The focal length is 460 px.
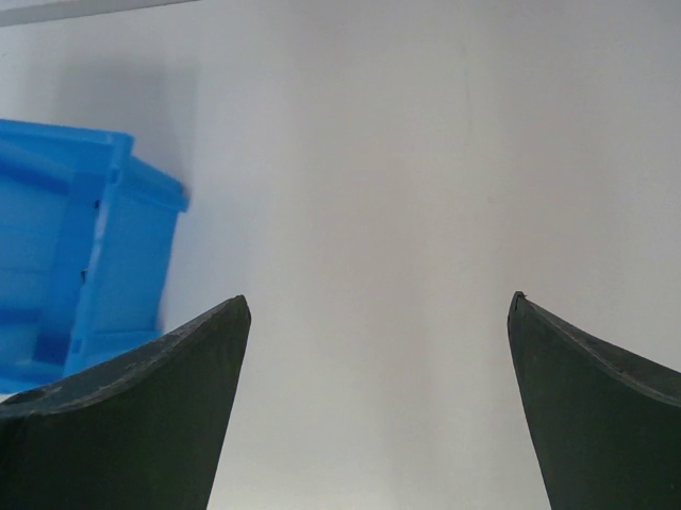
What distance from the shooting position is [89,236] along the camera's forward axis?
0.504 metres

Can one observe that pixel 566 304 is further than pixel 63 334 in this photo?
No

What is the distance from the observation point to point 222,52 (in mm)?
504

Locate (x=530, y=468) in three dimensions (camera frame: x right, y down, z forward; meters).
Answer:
(0.171, 0.192, 0.395)

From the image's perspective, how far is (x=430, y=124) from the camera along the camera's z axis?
1.481 feet

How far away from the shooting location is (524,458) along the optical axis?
0.397 meters

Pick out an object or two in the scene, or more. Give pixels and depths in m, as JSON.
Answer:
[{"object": "bin", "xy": [21, 267], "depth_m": 0.473}]

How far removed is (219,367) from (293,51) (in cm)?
44.1

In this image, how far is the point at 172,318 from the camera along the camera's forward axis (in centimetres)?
47.4

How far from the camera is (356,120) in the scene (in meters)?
0.466

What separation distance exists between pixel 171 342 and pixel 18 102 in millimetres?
581

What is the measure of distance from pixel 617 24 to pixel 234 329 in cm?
49.8

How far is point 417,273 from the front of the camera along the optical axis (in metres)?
0.435

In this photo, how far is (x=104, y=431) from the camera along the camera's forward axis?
7.4 cm

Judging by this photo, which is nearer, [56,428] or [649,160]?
[56,428]

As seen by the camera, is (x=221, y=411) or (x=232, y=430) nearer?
(x=221, y=411)

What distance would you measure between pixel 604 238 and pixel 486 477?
0.809ft

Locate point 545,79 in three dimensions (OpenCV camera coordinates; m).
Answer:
(0.204, -0.176, 0.437)
